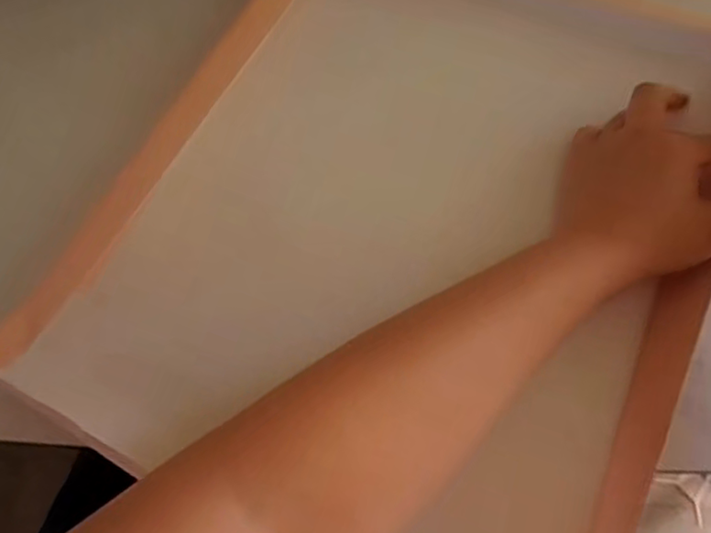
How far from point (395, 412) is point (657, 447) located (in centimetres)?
15.7

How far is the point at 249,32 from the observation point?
0.40m

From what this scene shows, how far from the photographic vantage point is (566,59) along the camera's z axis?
0.47 meters

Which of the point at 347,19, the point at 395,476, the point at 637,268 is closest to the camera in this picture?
the point at 395,476

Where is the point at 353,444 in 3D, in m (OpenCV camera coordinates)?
(-0.002, 0.064, 0.227)

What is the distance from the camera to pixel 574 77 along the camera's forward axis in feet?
1.54

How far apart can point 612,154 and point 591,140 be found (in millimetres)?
27

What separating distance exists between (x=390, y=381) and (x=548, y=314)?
10.0 cm

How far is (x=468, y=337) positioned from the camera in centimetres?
26.3

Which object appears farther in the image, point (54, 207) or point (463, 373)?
point (54, 207)

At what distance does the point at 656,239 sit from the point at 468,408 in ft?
0.47

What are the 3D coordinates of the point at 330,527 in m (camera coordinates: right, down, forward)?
(-0.010, 0.092, 0.224)

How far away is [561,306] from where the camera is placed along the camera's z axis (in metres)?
0.30

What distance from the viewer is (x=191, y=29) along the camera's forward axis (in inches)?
19.27

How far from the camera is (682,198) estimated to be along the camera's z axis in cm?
32.4

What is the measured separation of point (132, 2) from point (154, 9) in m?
0.02

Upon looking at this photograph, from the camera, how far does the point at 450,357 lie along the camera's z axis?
256 mm

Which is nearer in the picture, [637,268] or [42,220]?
[637,268]

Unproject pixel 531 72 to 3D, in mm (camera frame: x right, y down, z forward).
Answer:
(143, -160, 473)

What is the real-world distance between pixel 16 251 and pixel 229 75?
0.701 feet

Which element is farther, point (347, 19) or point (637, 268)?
point (347, 19)

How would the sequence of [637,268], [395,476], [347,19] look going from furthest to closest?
[347,19]
[637,268]
[395,476]

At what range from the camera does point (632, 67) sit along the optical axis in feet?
1.51
